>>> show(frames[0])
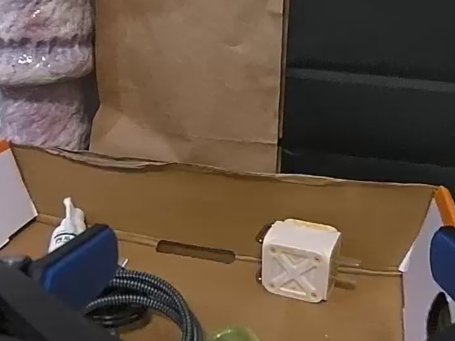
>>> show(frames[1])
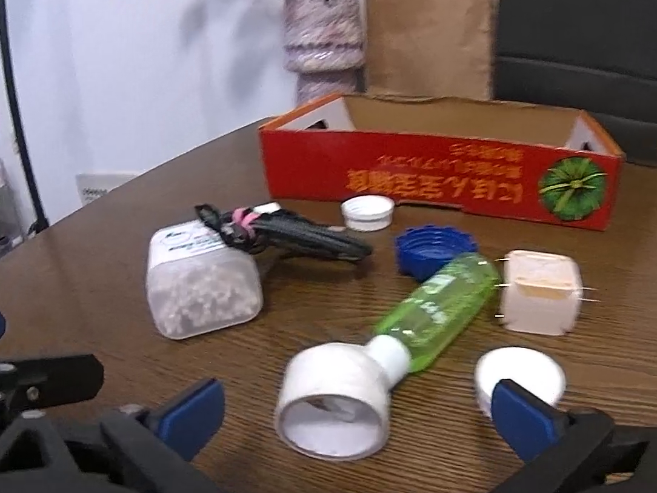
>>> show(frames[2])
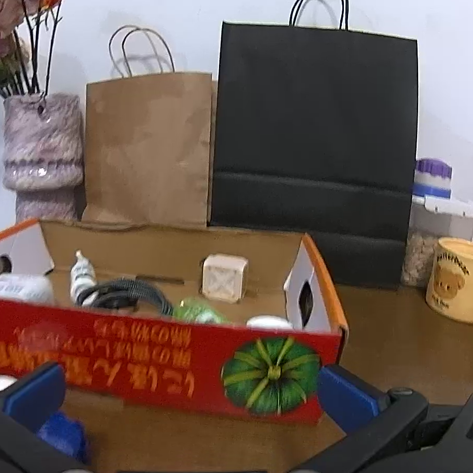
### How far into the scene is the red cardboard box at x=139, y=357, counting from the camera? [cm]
roughly 22.7 centimeters

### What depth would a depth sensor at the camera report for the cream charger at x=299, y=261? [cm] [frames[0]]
roughly 27.3 centimeters

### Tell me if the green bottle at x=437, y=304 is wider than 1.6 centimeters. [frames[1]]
yes

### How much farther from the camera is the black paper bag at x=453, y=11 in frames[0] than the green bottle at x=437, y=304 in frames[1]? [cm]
9.3 centimeters

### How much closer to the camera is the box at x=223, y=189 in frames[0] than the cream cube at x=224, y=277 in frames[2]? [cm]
8.4 centimeters

